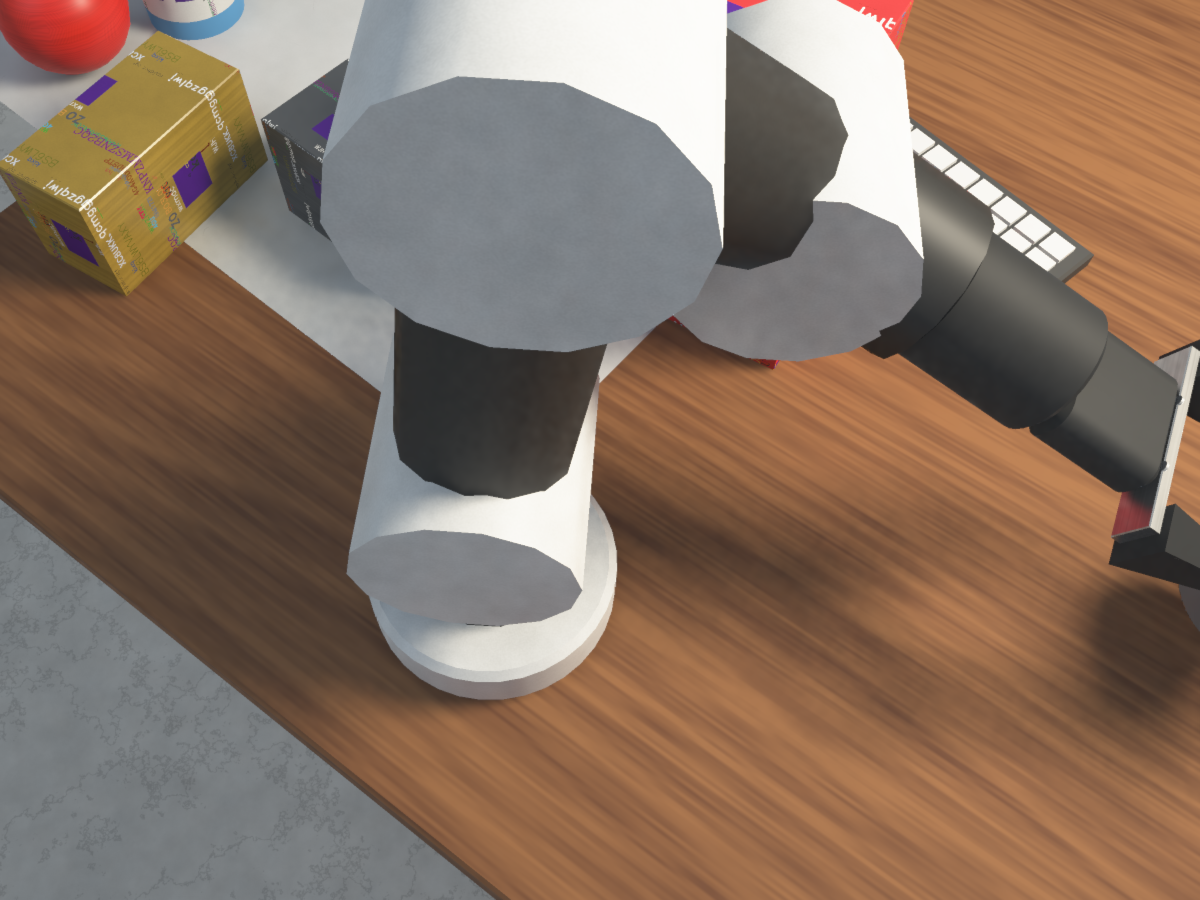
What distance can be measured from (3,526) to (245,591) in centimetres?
121.9

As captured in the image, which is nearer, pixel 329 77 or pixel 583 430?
pixel 583 430

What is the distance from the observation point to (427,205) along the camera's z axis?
252 millimetres

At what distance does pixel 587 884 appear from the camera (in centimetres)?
50.2

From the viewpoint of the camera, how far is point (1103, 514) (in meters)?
0.60

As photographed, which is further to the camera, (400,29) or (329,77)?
(329,77)

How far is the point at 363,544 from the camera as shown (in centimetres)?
41.6

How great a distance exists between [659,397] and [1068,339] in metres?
0.26

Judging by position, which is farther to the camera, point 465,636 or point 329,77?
point 329,77

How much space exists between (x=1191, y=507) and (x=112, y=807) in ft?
4.25

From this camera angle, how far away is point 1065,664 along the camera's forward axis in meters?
0.56

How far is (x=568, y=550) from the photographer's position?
0.42 meters

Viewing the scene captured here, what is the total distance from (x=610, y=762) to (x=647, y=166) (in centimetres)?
36.1

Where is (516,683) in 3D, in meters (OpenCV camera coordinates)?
(-0.040, 0.111, 0.522)

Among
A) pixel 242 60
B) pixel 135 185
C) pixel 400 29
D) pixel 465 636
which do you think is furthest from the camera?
pixel 242 60

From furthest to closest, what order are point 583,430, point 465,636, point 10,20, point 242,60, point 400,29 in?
1. point 242,60
2. point 10,20
3. point 465,636
4. point 583,430
5. point 400,29

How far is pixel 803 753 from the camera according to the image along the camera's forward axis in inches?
21.03

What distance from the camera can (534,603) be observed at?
0.46 metres

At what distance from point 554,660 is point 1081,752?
0.26 meters

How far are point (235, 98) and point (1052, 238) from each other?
50.4 cm

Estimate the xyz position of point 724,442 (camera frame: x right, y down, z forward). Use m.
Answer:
(0.070, -0.004, 0.621)

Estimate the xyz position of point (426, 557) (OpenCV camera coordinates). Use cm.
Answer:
(-6.6, 4.1, 42.3)

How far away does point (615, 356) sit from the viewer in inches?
25.49
